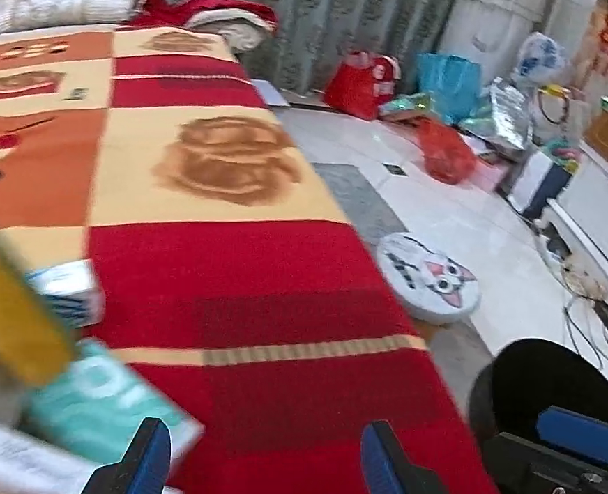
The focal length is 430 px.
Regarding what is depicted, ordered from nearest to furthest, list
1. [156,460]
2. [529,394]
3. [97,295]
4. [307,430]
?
[156,460] → [307,430] → [97,295] → [529,394]

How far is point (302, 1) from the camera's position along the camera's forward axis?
1.910 meters

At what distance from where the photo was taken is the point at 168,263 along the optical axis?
296mm

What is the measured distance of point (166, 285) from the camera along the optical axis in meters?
0.279

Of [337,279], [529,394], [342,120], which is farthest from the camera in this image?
[342,120]

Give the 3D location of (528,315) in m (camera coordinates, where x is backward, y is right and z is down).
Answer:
(-1.226, 0.719, 0.188)

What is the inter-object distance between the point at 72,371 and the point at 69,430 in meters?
0.030

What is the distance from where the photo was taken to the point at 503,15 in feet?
6.080

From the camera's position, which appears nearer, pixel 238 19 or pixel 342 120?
pixel 238 19

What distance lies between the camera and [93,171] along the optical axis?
37.0 cm

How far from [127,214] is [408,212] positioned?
1273 millimetres

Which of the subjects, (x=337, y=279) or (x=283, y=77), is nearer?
(x=337, y=279)

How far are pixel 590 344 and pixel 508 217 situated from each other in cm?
69.5

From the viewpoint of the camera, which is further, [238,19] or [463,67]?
[463,67]

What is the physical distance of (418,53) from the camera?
2.248 meters

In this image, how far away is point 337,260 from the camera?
0.344m

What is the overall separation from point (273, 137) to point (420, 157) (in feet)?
5.215

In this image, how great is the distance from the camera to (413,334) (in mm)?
304

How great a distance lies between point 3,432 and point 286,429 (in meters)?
0.146

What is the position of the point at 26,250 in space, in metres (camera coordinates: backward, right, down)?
(-0.272, -0.204, -0.006)

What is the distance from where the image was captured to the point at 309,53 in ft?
6.881

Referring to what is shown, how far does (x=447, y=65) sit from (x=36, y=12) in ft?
6.056

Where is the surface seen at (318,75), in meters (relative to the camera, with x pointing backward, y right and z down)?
(-2.207, 0.094, -0.935)
